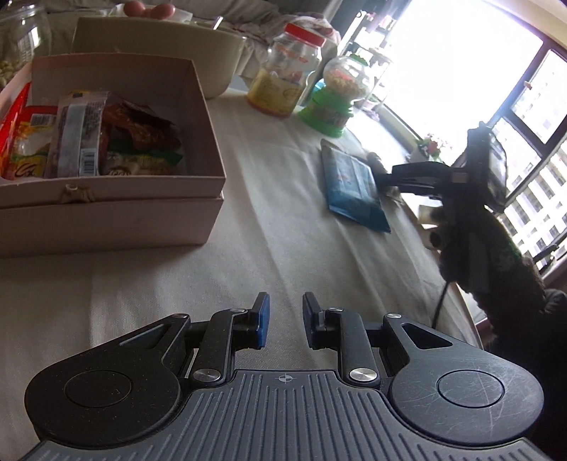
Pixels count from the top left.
what is distance of the spot at (x=184, y=163) to the camera
Measure in centimetres.
Answer: 22.7 cm
What's the camera's distance to the spot at (x=433, y=137)? Measure in centimetres.
Answer: 226.5 cm
Is the spot at (x=434, y=33) nearer the camera than the spot at (x=448, y=303), or is it the reverse?
Answer: the spot at (x=448, y=303)
Is the distance from the camera to the spot at (x=176, y=55) smaller than the distance from the camera to the spot at (x=262, y=14)? True or false?
Answer: true
depth from camera for the spot at (x=278, y=142)
Measure in centimetres.
Answer: 34.1 cm
how far is it the spot at (x=176, y=55) to the spot at (x=433, y=137)
Measure in centimetres.
Answer: 271.4 cm
